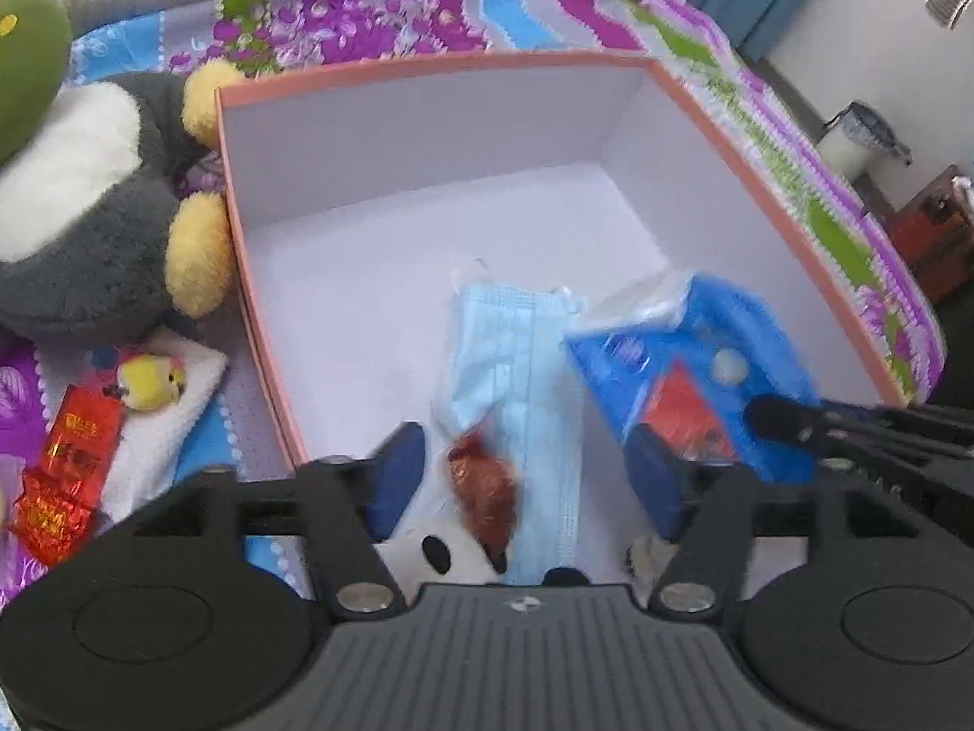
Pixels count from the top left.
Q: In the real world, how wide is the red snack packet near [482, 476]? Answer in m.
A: 0.028
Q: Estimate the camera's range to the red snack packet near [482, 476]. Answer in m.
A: 0.247
